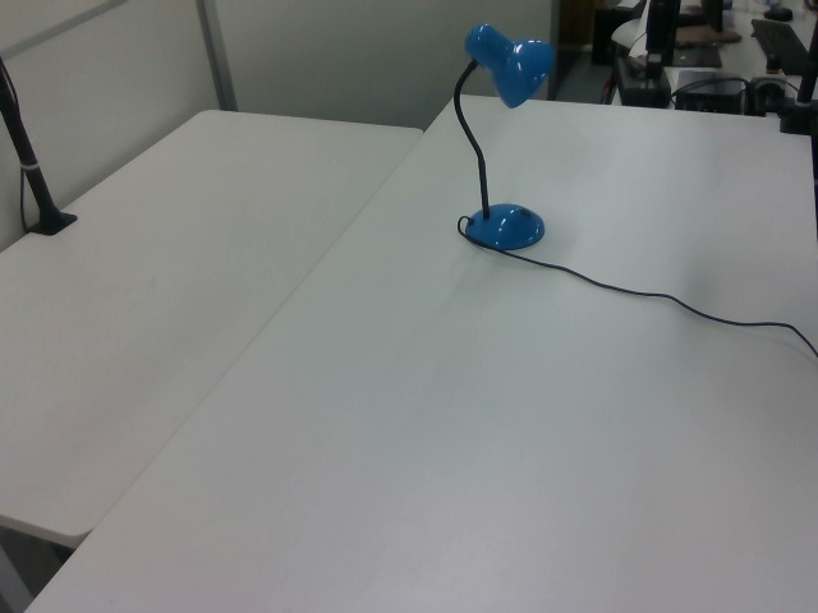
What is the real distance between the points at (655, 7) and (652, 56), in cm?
6.9
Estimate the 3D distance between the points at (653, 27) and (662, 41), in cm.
2.2
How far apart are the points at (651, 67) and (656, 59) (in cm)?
1.2
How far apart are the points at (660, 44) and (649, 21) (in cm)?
3.3
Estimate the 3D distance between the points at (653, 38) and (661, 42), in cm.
12.1
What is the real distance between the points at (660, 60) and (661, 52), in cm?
1.0
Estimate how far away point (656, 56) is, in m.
1.052
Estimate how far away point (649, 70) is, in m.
1.064
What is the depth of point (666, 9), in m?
1.004
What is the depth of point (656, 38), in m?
1.133
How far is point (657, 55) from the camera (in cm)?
105.0
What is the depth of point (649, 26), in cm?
101.9
